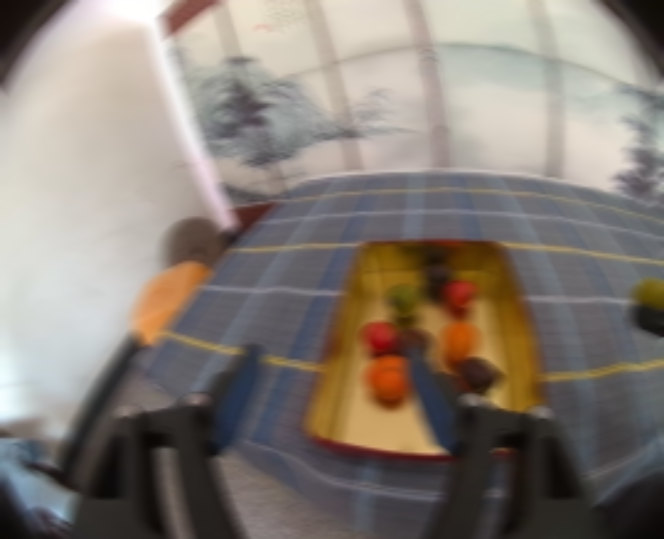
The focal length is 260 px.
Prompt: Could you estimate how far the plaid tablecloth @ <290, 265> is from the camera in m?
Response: Roughly 0.396m.

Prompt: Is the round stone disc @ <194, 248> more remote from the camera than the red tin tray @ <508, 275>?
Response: Yes.

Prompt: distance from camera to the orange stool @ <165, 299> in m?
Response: Roughly 0.716m.

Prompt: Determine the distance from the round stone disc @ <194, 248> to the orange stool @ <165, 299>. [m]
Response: Roughly 0.829m.

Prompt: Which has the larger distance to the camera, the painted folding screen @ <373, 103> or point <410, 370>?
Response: The painted folding screen @ <373, 103>.

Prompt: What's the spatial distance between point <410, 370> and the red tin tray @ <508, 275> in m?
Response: Roughly 0.200m.

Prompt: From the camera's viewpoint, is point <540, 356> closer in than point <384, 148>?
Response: Yes.

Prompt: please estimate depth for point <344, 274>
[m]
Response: Roughly 0.350m.

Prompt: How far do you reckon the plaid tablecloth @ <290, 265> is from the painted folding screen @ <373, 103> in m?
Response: Roughly 0.908m.

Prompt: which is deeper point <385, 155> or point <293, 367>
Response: Point <385, 155>.

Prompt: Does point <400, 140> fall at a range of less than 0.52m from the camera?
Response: No.

